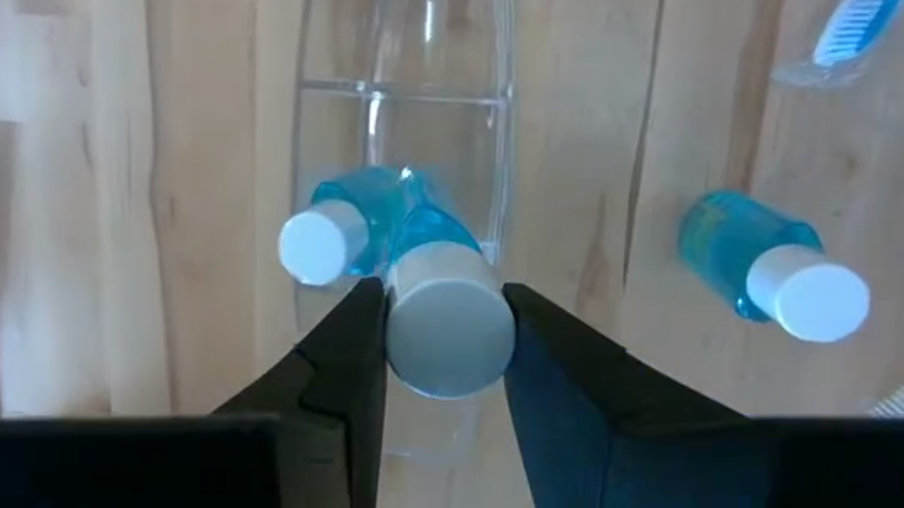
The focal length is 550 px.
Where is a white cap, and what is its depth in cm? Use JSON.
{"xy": [805, 289], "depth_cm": 14.5}
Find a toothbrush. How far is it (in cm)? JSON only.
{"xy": [862, 17], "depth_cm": 17.2}
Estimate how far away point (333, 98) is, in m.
0.206
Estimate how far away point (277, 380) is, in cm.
6.7
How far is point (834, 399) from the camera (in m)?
0.196
